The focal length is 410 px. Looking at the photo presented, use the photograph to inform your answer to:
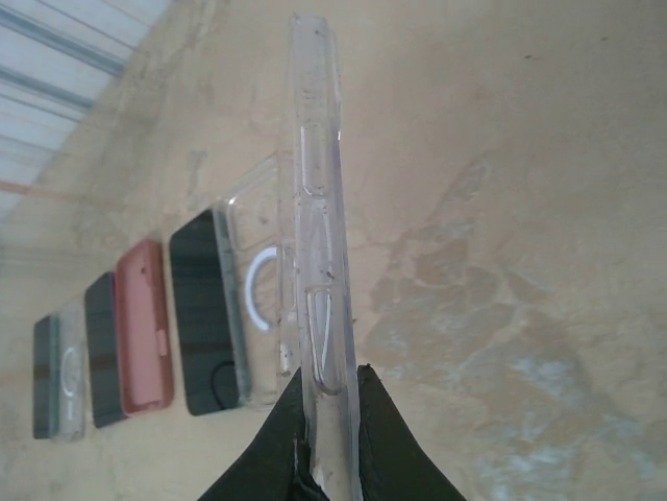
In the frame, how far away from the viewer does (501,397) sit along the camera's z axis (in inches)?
6.83

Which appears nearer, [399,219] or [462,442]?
[462,442]

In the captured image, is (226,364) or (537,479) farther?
(226,364)

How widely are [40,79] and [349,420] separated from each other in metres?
0.587

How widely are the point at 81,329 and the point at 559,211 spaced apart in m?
0.499

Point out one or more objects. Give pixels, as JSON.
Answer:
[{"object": "clear case", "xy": [316, 210]}]

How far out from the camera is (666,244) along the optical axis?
0.144 meters

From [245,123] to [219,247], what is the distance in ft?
0.317

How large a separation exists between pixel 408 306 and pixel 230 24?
0.929ft

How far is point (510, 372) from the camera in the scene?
17.3 centimetres

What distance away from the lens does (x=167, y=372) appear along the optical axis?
1.114 feet

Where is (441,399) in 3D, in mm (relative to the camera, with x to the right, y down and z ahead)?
(51, 70, 190)

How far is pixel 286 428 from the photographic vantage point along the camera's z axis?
0.064 metres

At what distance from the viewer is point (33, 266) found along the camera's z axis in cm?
61.6

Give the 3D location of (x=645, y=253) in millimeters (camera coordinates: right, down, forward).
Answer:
(114, 2, 148)

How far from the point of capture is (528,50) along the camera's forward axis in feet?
0.597

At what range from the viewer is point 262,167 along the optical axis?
0.293 meters
